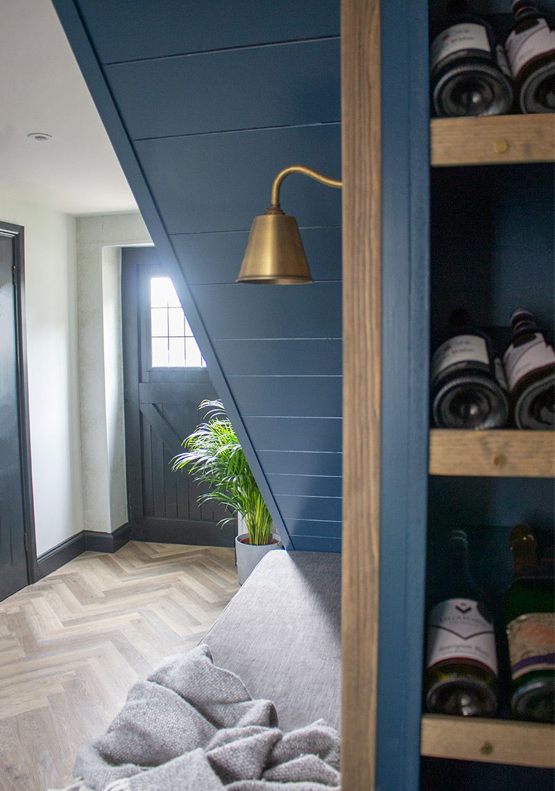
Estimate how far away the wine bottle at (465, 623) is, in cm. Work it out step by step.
Endpoints: (462, 529), (461, 716)
Actual span ≈ 20.8 cm
Span in the image = sqrt((462 - 461)^2 + (716 - 529)^2) = 187 px
Focal length ≈ 670 px
Distance = focal length * actual span / span in the image = 670 * 20.8 / 187 = 74.5 cm
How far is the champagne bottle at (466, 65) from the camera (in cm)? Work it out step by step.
Endpoints: (465, 0), (465, 117)
Actual span ≈ 12.7 cm
Span in the image = 117 - 0 = 117 px
Distance = focal length * actual span / span in the image = 670 * 12.7 / 117 = 72.7 cm
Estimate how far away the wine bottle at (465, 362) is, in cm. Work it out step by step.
Endpoints: (465, 310), (468, 430)
Actual span ≈ 13.4 cm
Span in the image = sqrt((468 - 465)^2 + (430 - 310)^2) = 120 px
Distance = focal length * actual span / span in the image = 670 * 13.4 / 120 = 74.8 cm
